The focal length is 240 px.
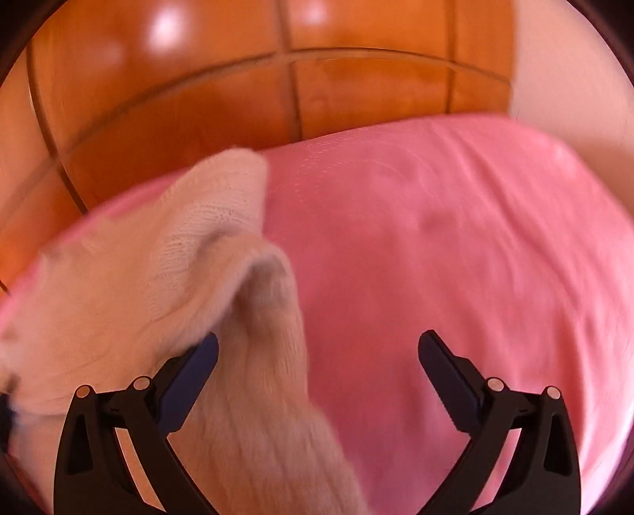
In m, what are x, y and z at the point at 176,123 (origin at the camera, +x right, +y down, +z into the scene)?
(-0.176, -0.178, 0.233)

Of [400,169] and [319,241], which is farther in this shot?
[400,169]

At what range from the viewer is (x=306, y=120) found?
30.9 centimetres

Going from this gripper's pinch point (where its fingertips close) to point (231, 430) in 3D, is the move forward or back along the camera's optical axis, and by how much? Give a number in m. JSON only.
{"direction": "back", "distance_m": 0.023}

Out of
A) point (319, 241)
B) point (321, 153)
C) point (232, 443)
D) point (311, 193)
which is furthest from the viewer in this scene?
point (321, 153)

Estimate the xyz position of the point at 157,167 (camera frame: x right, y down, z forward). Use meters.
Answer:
(-0.215, -0.131, 0.260)

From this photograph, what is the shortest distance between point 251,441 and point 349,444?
2.01 inches

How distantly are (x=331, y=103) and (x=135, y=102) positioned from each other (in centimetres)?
27.1

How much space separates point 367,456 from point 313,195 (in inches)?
8.69

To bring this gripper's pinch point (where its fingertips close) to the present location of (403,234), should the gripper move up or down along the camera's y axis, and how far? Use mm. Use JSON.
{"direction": "up", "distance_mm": 61}

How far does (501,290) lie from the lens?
0.481 ft

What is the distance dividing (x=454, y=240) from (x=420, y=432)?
0.493 feet

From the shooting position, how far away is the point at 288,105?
28.3cm

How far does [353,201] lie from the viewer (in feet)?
0.73

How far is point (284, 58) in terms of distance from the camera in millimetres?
230

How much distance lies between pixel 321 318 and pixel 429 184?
7.36 inches

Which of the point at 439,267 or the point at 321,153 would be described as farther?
the point at 321,153

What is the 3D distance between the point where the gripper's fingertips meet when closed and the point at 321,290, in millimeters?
40

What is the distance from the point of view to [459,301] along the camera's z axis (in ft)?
0.48

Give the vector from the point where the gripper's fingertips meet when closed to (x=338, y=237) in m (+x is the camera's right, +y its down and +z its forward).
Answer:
(0.017, -0.058, 0.066)

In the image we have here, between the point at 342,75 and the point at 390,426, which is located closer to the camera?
the point at 390,426

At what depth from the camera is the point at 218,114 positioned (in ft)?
0.83

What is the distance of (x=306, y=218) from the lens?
21.4cm

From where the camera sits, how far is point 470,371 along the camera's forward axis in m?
0.07

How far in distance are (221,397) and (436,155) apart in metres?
0.35

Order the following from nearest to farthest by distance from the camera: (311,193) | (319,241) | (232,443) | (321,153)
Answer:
(232,443) < (319,241) < (311,193) < (321,153)

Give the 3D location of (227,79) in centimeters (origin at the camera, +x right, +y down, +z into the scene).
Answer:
(-10.9, -22.9, 22.3)
